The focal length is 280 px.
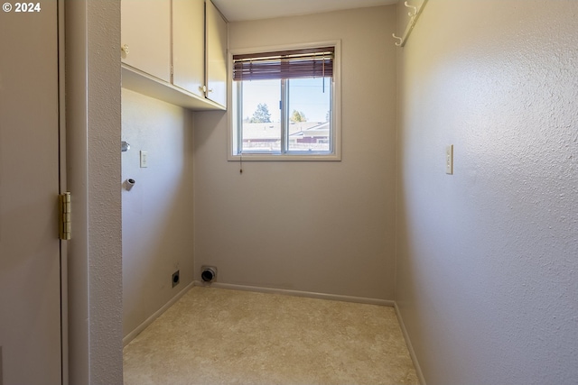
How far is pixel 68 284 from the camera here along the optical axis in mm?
564

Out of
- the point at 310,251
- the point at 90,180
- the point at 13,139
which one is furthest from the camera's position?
the point at 310,251

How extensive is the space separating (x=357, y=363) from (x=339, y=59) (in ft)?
7.46

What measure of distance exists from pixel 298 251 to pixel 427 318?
4.24 feet

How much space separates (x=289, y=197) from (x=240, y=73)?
1.25 m

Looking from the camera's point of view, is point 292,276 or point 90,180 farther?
point 292,276

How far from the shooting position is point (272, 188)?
100.0 inches

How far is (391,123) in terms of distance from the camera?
2.30 meters

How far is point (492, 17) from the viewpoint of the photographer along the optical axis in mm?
790

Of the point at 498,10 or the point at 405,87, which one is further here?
the point at 405,87

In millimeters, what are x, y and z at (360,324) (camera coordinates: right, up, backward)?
(546, -1002, -2096)

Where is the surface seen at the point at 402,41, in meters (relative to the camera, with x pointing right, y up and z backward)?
(0.80, 1.07, -1.94)

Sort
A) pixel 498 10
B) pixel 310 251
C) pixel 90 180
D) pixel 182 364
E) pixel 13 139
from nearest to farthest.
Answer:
1. pixel 13 139
2. pixel 90 180
3. pixel 498 10
4. pixel 182 364
5. pixel 310 251

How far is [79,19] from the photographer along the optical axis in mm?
559

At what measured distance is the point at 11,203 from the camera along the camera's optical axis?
0.48 meters

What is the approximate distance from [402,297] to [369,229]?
59 centimetres

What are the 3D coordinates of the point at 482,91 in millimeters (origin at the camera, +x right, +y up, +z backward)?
(603, 315, -858)

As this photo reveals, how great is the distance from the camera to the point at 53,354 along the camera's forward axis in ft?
1.80

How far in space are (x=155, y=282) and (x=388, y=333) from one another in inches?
70.6

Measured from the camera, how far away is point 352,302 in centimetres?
244

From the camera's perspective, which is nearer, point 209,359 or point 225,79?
point 209,359

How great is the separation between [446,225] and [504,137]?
517 millimetres

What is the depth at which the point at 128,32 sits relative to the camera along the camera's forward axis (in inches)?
56.7
